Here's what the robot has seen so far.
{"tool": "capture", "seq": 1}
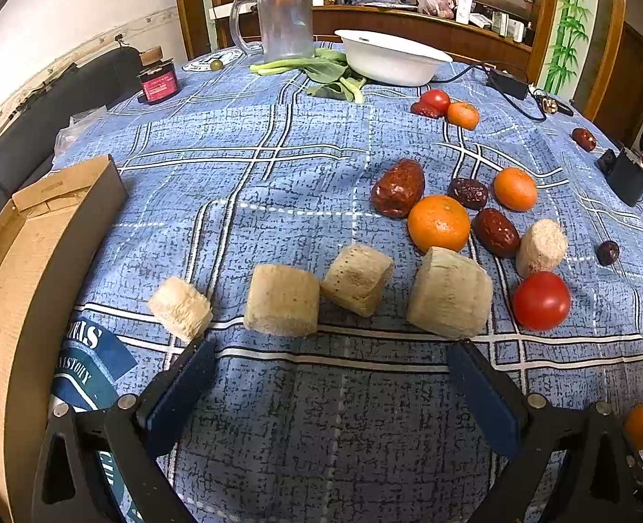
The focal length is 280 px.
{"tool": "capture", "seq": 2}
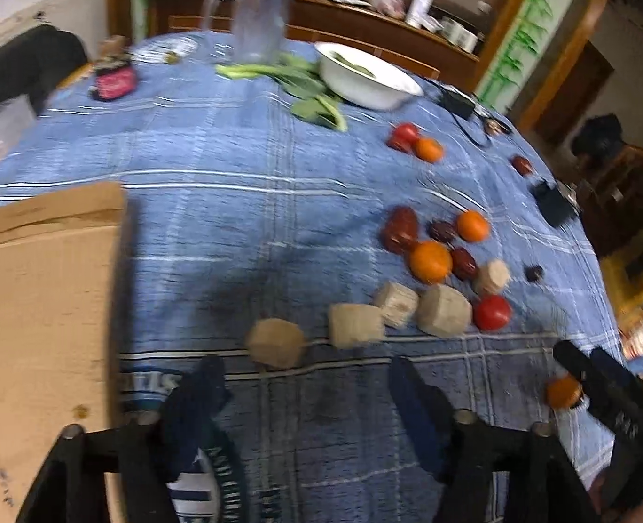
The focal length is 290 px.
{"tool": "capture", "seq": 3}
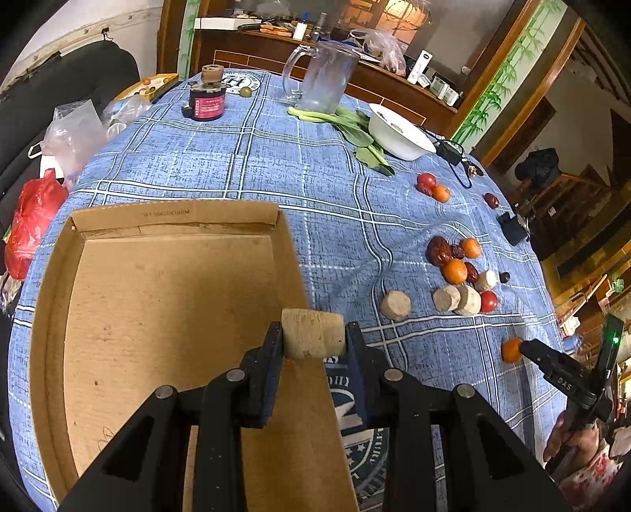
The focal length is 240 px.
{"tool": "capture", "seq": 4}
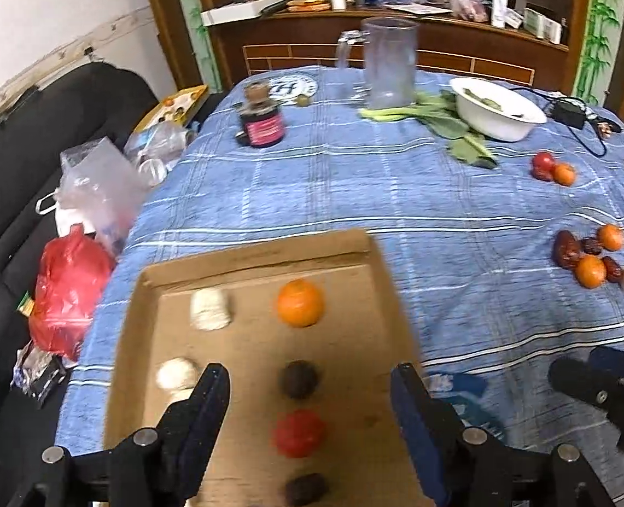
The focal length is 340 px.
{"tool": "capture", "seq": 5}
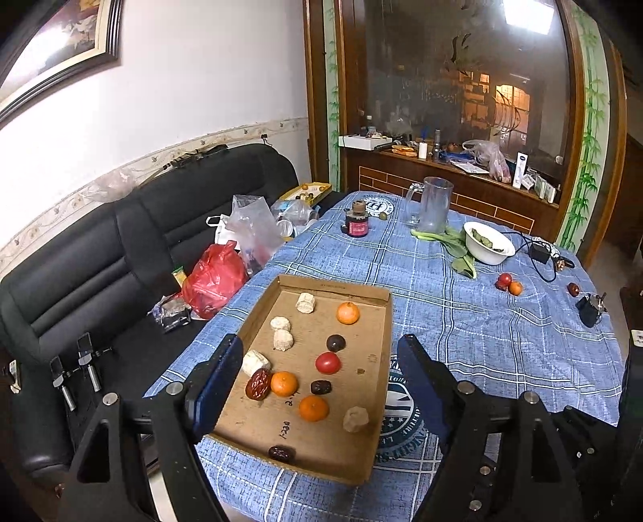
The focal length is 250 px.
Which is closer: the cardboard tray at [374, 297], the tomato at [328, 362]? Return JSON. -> {"result": "tomato"}
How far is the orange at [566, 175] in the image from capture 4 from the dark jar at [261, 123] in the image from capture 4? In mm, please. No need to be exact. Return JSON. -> {"result_mm": 408}
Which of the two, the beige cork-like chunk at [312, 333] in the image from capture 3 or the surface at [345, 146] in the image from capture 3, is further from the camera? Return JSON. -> {"result": "surface at [345, 146] in the image from capture 3"}
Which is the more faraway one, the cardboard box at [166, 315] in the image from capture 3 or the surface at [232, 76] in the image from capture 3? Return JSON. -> {"result": "surface at [232, 76] in the image from capture 3"}
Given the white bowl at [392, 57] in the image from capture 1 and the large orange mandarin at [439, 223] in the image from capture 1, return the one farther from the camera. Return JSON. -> {"result": "white bowl"}
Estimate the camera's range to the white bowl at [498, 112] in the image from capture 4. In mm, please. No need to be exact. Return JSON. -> {"result_mm": 357}
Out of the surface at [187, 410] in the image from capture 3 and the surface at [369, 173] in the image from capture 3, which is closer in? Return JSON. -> {"result": "surface at [187, 410] in the image from capture 3"}
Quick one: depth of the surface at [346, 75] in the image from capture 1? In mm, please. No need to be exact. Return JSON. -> {"result_mm": 291}
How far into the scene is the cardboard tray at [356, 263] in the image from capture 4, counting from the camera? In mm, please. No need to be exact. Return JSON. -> {"result_mm": 288}
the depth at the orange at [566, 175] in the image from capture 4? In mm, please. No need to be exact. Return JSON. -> {"result_mm": 338}
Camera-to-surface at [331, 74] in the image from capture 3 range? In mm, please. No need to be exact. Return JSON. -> {"result_mm": 314}
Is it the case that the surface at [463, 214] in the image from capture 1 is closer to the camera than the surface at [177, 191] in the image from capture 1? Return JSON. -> {"result": true}
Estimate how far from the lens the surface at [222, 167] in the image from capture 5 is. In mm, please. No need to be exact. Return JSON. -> {"result_mm": 1116}
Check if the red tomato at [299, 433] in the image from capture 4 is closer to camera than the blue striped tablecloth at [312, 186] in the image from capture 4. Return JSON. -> {"result": true}
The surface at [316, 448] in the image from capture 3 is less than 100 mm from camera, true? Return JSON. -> {"result": false}
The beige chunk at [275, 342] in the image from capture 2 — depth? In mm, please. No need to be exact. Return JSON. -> {"result_mm": 146}
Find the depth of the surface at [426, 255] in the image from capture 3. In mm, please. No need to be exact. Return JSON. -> {"result_mm": 286}
